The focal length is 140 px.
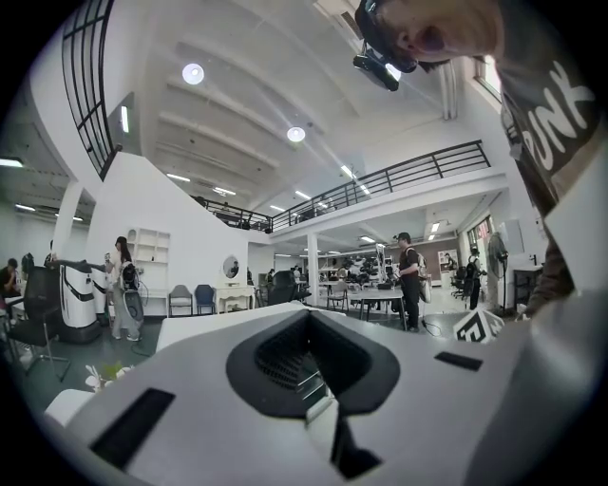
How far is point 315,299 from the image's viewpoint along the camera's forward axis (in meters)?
3.927

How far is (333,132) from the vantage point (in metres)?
3.763

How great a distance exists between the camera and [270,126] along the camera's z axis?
12.201 ft

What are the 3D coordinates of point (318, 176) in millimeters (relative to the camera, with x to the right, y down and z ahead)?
(478, -2448, 5005)

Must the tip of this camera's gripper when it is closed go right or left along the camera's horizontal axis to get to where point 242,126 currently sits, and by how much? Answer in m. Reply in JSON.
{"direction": "left", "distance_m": 2.034}

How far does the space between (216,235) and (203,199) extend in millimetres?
1921

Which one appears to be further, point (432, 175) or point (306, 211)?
point (306, 211)

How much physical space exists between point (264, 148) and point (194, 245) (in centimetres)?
403.9

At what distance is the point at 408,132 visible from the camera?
2.908m

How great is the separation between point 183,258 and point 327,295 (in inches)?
141.23

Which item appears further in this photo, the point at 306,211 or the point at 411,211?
the point at 306,211

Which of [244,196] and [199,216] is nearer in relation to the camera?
[199,216]

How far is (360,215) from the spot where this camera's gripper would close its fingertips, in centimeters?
377.6

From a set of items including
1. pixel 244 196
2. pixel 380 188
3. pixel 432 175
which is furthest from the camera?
pixel 244 196

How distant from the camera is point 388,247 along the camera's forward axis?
522.3 centimetres

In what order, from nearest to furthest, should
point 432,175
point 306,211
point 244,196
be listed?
1. point 432,175
2. point 306,211
3. point 244,196

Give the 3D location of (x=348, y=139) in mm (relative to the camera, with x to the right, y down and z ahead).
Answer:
(1318, -3220, 3810)

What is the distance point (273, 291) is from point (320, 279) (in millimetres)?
3057

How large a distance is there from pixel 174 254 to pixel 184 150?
4.349 m

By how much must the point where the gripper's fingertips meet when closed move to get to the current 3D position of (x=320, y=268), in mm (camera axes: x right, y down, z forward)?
(448, 743, 4226)

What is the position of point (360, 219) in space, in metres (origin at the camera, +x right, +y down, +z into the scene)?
(1.406, -0.580, 3.529)

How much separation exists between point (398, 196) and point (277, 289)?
10.345 ft

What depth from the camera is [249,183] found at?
6018 millimetres

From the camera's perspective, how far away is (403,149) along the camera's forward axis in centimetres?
299.1

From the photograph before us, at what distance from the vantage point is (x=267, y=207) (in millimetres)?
6251

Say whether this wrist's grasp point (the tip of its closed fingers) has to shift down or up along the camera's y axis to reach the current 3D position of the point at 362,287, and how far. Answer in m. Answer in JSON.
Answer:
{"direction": "down", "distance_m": 0.999}

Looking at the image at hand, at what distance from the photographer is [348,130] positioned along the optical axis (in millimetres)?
3618
